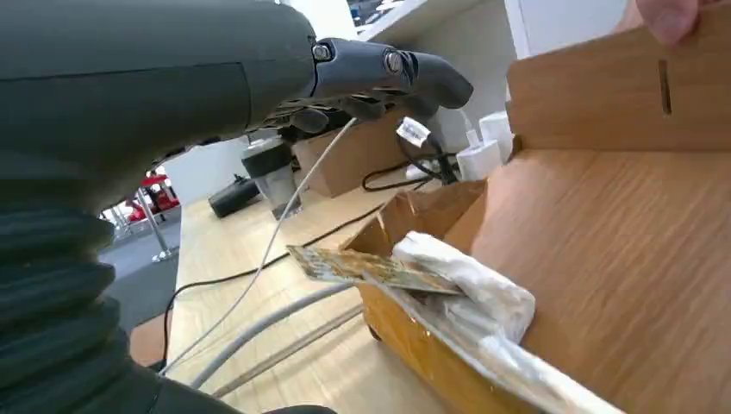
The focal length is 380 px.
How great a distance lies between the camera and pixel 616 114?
0.23 m

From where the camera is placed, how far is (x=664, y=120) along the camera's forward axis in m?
0.21

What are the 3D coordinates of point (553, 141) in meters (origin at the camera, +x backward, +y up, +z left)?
(-0.284, 0.052, -0.144)

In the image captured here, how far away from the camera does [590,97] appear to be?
24.5cm

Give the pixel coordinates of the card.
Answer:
(371, 268)

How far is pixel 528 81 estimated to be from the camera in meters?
0.28

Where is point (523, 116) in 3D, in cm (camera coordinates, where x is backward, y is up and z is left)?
(-30.0, 7.5, -12.8)

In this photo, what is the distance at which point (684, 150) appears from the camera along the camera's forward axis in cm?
21.0

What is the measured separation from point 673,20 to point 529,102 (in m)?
0.11

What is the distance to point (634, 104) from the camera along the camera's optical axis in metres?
0.22

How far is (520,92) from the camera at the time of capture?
294mm

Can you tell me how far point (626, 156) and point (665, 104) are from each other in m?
0.04

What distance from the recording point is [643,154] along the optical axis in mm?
229

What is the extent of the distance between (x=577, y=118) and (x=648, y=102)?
4.6 centimetres

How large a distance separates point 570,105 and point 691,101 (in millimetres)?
71
